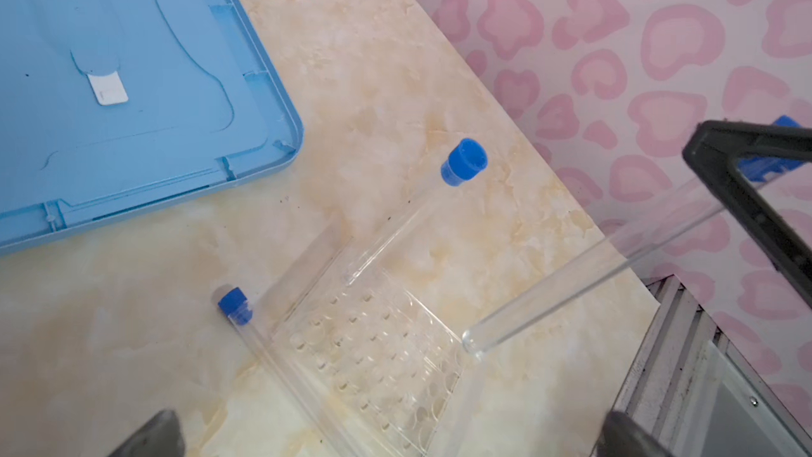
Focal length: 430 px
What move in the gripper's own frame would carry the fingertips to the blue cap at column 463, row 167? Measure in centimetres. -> right 3.7, up 0.9 and forward 11.9
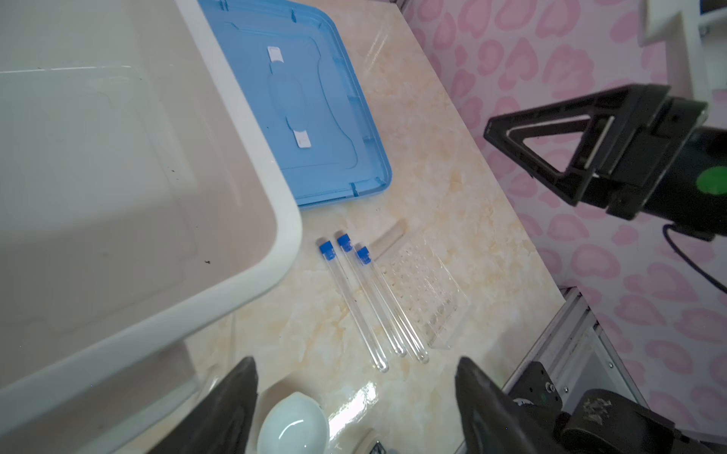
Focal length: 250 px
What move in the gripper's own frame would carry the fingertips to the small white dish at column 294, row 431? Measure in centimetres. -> left 5.7, down 19.3 and forward 7.9
